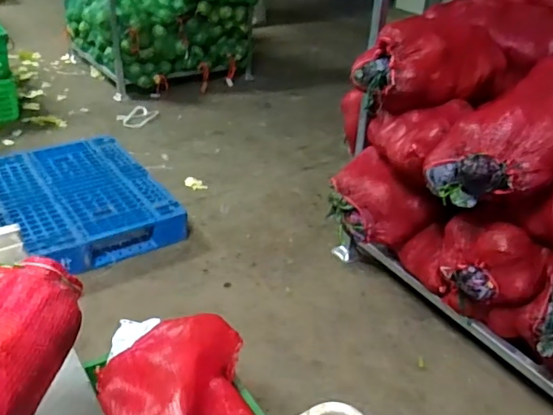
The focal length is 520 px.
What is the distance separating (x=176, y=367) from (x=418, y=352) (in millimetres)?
1077

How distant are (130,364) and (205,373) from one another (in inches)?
7.19

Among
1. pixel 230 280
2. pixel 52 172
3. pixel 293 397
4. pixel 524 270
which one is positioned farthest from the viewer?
pixel 52 172

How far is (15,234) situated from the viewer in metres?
1.052

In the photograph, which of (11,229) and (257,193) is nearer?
(11,229)

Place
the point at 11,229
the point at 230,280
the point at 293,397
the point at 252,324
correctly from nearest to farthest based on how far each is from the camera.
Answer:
1. the point at 11,229
2. the point at 293,397
3. the point at 252,324
4. the point at 230,280

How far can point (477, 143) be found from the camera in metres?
1.465

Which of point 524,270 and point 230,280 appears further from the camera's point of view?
point 230,280

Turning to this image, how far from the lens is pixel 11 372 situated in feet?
1.648

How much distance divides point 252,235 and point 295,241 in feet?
0.721

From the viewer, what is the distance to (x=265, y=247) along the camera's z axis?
240.3 cm

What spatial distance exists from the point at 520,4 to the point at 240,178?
5.263ft

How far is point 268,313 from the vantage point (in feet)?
6.667

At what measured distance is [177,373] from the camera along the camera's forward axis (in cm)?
109.8

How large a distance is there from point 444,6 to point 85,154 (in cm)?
187.9

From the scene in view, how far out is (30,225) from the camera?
218.1 cm

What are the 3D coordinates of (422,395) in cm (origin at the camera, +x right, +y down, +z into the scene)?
(51.3, 66.0, 183.9)

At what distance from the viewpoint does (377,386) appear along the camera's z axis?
5.860ft

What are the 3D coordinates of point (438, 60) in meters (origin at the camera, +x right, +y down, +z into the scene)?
(0.520, -0.471, 1.674)

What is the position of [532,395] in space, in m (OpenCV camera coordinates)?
(0.825, 0.608, 1.690)

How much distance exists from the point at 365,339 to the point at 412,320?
8.47 inches

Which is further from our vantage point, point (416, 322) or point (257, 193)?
point (257, 193)

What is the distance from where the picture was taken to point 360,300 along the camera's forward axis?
2.060m
